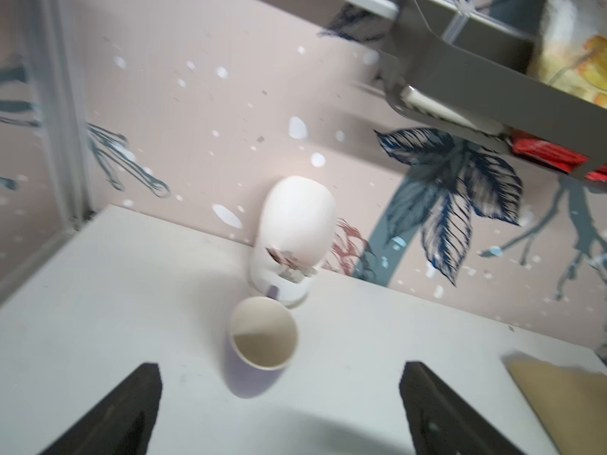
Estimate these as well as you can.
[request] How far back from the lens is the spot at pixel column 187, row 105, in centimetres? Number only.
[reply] 40.4
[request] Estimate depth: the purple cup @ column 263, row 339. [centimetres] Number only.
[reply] 34.4
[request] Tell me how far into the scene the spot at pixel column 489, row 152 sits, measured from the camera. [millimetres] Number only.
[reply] 461
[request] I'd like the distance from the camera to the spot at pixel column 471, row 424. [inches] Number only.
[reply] 2.7
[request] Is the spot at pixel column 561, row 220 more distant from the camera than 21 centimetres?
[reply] Yep
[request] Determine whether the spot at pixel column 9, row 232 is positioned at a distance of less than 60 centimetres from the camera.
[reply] Yep
